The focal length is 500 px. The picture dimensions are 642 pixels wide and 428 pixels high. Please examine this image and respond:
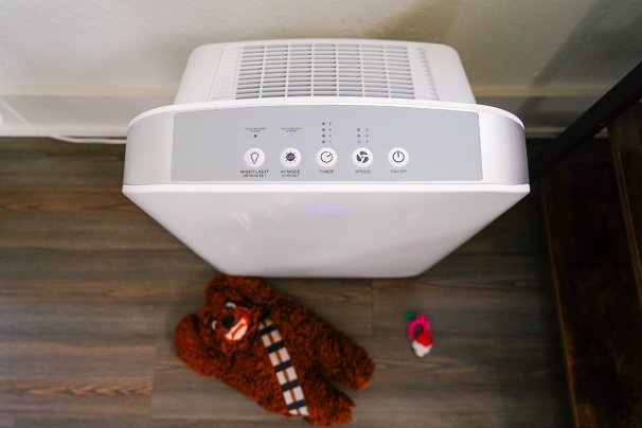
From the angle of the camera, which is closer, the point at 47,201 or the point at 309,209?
the point at 309,209

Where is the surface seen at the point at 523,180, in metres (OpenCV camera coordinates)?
(0.22, -0.04, 0.55)

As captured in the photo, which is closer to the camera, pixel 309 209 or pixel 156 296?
pixel 309 209

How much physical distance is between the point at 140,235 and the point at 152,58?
40cm

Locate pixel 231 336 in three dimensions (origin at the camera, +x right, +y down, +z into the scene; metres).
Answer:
(-0.17, 0.24, 0.96)

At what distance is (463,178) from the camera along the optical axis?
52 centimetres

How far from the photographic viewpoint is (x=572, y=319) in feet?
3.19

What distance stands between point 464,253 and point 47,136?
985 millimetres

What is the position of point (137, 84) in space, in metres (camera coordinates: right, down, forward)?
(-0.36, -0.25, 0.96)

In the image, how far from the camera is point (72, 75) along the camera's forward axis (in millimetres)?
938

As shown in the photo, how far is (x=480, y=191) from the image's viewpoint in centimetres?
52

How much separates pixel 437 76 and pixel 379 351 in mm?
606

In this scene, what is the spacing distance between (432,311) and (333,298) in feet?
0.69

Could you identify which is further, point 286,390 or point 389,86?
point 286,390

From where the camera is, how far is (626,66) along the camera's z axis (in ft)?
3.03

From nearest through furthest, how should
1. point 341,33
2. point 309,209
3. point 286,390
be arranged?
point 309,209 < point 341,33 < point 286,390

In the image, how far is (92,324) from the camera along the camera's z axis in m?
1.04

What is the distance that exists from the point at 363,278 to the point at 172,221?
0.52m

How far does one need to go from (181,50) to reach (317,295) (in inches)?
21.5

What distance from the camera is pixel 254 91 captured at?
587 millimetres

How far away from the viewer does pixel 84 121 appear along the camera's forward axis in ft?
3.60

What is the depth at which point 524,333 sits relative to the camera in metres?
1.03

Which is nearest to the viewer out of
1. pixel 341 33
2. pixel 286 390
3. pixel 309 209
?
pixel 309 209
